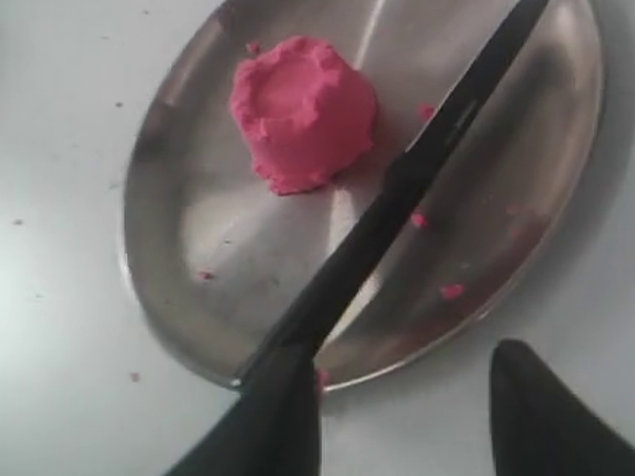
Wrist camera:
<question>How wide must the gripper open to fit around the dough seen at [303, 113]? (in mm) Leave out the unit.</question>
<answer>65</answer>
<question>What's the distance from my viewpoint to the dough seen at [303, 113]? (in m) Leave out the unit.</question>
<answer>0.326</answer>
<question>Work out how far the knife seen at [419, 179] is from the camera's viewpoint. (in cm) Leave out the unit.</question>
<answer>30.7</answer>
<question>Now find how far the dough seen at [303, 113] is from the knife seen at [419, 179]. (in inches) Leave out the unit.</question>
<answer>2.5</answer>
